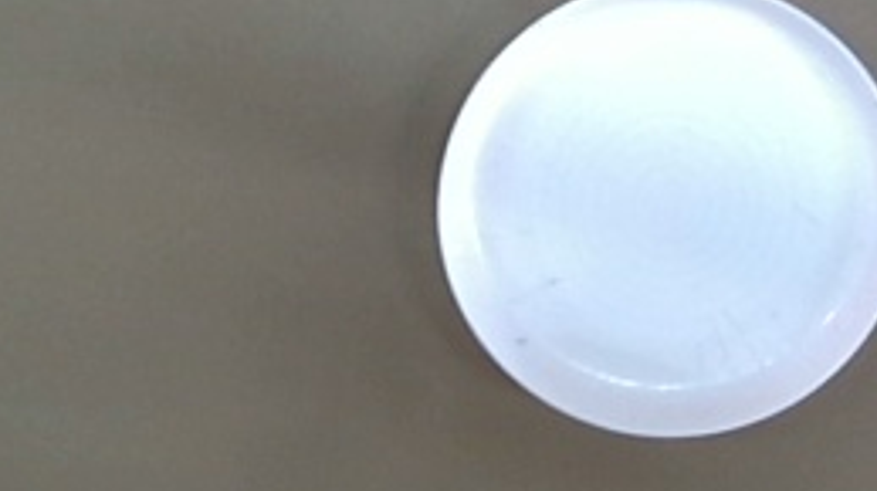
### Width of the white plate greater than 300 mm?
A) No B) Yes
A

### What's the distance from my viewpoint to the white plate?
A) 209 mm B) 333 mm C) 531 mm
C

